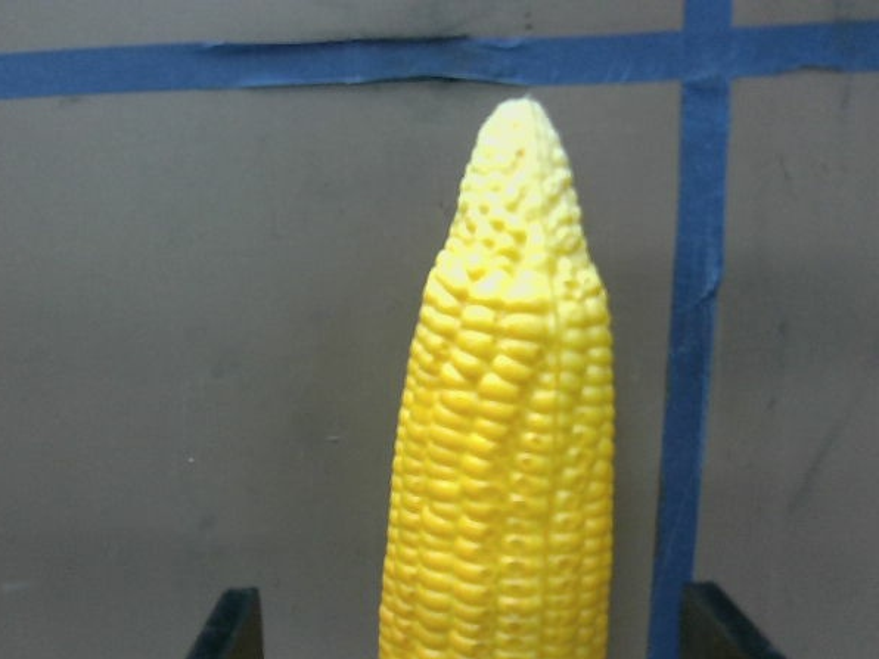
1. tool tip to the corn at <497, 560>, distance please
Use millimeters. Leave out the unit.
37
